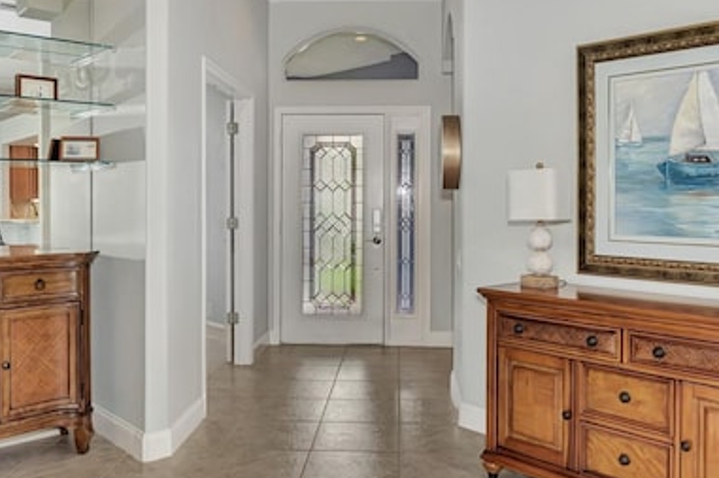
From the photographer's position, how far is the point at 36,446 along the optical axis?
339cm

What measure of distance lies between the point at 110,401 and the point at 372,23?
148 inches

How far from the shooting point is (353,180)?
18.4 feet

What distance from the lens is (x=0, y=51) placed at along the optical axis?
3.04 metres

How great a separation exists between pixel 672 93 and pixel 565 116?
21.6 inches

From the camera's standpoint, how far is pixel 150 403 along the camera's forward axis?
3.24 meters

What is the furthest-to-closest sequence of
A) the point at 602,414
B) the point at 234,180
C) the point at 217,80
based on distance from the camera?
the point at 234,180
the point at 217,80
the point at 602,414

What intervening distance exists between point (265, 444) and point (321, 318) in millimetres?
2336

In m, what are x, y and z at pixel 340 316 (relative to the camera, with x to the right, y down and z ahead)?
(-0.17, 0.68, 5.72)

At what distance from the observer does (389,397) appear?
13.9ft

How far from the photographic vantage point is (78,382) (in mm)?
3238

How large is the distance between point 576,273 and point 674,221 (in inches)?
21.4

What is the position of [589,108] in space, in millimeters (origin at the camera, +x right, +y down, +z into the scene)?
(1116, -635, 3048)

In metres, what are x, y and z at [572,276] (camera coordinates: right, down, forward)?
(1.06, 0.18, 3.19)

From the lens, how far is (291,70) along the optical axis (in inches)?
220

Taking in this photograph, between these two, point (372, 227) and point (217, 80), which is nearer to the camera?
point (217, 80)

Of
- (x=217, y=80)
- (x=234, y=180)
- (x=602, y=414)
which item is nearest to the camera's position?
(x=602, y=414)

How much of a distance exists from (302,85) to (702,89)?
11.8 feet

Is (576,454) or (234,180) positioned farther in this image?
(234,180)

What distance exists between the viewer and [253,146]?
5.11m

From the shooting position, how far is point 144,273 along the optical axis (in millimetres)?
3216

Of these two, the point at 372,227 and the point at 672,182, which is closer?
the point at 672,182

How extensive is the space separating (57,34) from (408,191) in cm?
307
